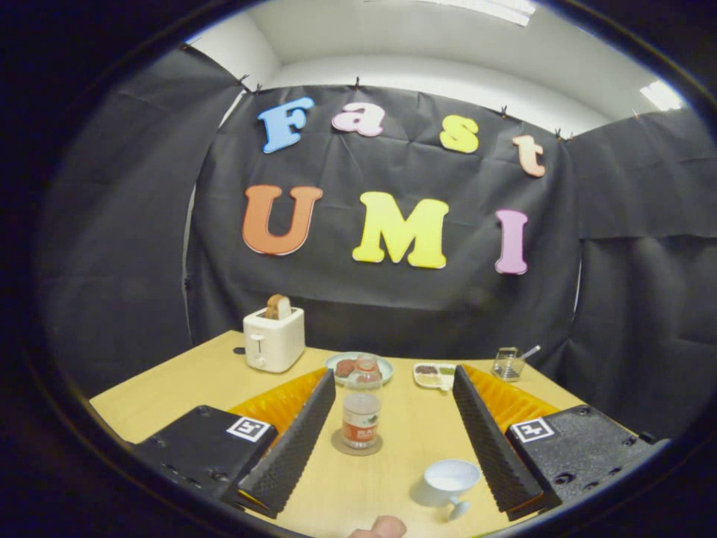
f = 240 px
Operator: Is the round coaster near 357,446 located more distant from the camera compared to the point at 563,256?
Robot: no
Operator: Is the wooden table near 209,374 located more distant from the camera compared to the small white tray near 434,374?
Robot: no
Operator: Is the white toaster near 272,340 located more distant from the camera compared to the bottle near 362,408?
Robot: yes
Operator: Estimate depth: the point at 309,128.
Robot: 89.6cm
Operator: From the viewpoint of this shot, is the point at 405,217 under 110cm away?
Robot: yes
